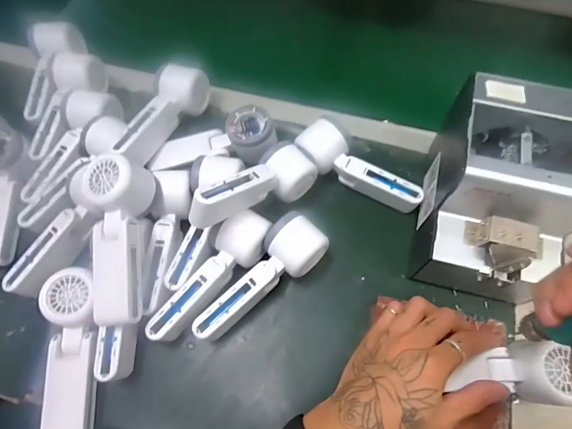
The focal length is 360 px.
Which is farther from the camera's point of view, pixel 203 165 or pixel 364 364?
pixel 203 165

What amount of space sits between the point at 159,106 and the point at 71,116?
11.4 centimetres

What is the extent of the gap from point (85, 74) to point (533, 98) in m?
0.528

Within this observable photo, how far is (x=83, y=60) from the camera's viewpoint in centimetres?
50.8

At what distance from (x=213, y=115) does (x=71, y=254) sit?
252 millimetres

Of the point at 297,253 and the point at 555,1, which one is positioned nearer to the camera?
the point at 297,253

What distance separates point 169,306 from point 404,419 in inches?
9.48

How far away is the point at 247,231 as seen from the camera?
39.9cm

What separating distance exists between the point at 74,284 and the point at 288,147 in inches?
10.54

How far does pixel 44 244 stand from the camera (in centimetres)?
40.1

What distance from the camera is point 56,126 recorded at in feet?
1.548

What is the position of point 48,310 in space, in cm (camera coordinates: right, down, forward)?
(-22.7, 9.3, 35.5)

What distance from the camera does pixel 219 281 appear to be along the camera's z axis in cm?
38.4

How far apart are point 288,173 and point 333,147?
0.064 metres

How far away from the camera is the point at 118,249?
351 millimetres

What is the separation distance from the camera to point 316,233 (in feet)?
1.283

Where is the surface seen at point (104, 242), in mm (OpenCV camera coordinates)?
(-175, 27, 357)

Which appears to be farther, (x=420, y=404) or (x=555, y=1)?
(x=555, y=1)

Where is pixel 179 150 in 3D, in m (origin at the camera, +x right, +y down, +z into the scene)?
(-0.128, -0.077, 0.445)

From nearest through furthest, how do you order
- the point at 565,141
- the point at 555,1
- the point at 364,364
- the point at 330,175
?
the point at 364,364, the point at 565,141, the point at 330,175, the point at 555,1

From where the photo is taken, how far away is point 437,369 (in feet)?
0.890

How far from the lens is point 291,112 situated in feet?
1.704

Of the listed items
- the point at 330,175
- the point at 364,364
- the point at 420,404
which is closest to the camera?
the point at 420,404
